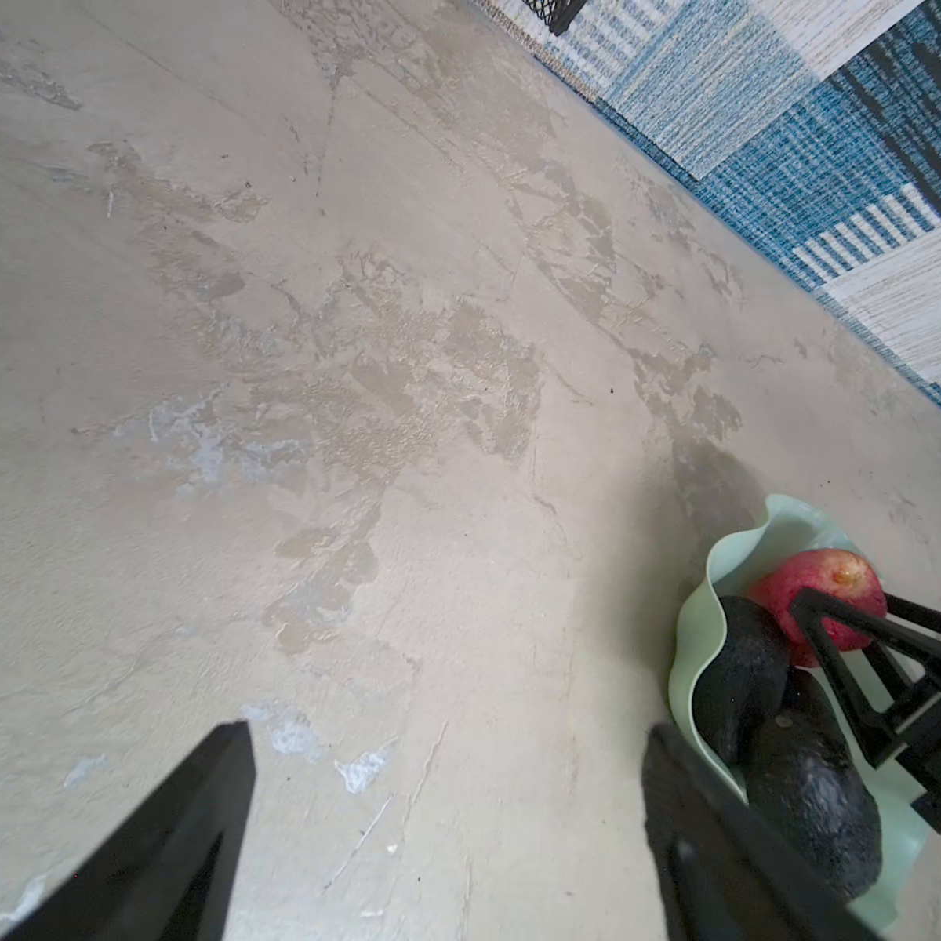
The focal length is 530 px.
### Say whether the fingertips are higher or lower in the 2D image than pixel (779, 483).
lower

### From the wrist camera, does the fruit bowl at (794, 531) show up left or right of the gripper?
right

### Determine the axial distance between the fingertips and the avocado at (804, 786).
3.9 inches

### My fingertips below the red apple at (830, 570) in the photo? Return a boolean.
true

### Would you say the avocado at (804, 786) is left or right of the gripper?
right

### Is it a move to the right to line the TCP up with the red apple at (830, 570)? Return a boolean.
true

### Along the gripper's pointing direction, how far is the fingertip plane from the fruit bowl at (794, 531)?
9.0 inches

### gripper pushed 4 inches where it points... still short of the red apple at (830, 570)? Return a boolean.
true

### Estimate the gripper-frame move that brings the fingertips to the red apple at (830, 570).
9.0 inches to the right, 4.1 inches down, 7.1 inches forward

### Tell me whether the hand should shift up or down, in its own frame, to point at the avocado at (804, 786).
down

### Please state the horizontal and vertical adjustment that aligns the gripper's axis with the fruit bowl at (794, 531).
9.3 inches to the right, 4.4 inches down

